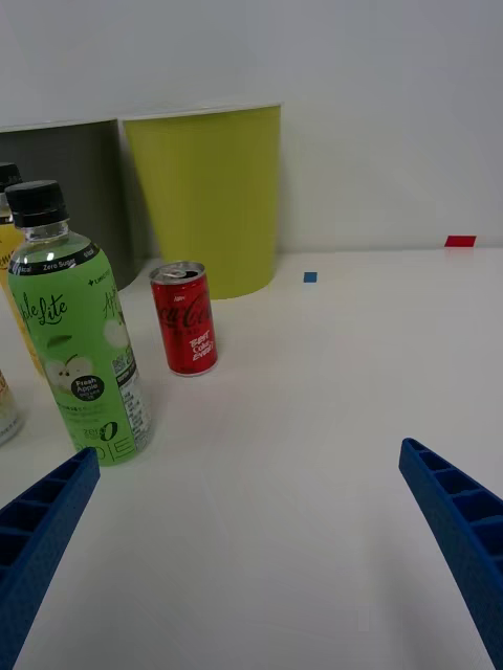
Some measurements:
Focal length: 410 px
What does the small red metal can measure across?
50 mm
How far is the small red metal can from where the picture was taken?
377 mm
